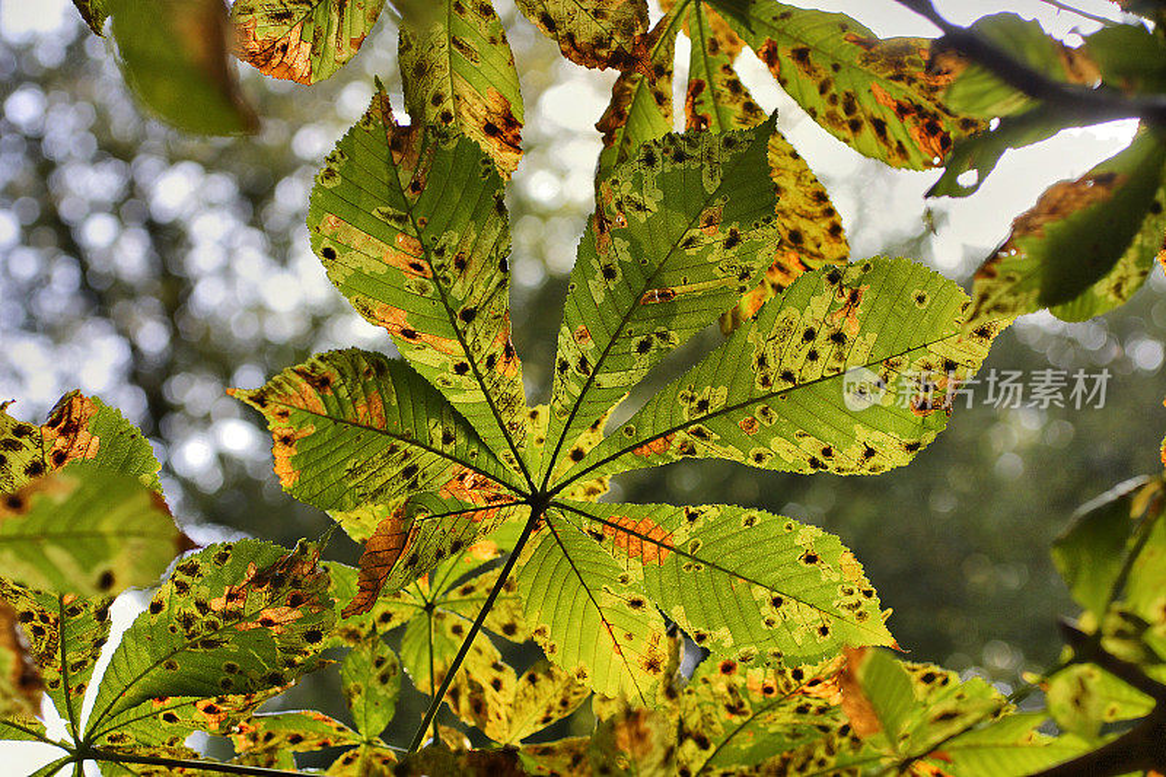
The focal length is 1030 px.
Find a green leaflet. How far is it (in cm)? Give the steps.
Pixel: (818, 378)
Edge pixels: (560, 483), (993, 325)
Size in pixels = √((993 − 560)² + (483 − 325)²) = 461 px
Actual size ≈ 14.0 cm
Depth = focal length × actual size ÷ size in pixels = 1030 × 14.0 ÷ 461 = 31.3 cm
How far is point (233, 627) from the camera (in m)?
0.32
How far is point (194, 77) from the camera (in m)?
0.19
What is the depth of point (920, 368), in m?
0.31
